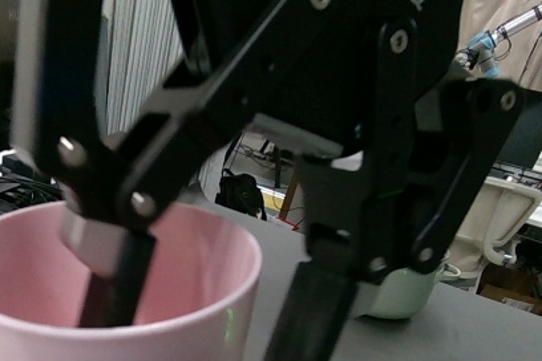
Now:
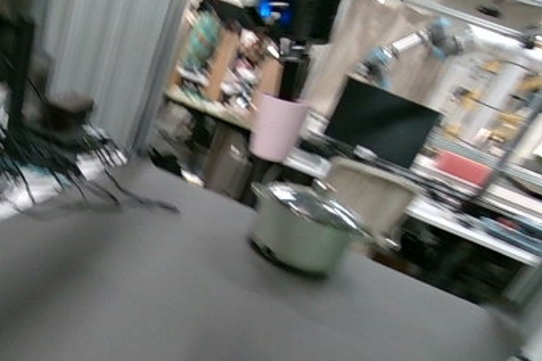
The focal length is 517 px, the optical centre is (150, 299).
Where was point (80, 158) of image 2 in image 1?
hidden
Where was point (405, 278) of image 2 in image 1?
[516, 311]
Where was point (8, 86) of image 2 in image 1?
hidden
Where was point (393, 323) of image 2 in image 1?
out of view
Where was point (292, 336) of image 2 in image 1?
out of view
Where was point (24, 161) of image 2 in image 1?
hidden
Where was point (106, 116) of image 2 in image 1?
hidden
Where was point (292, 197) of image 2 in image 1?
hidden
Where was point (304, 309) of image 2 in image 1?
out of view
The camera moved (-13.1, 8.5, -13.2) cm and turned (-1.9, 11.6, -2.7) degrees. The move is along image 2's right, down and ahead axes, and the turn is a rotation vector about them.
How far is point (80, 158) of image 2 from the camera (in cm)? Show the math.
Match in image 1: hidden, so can't triangulate
Estimated depth ≈ 139.4 cm
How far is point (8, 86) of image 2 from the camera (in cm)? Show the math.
Match in image 1: hidden, so can't triangulate
Estimated depth ≈ 117.5 cm
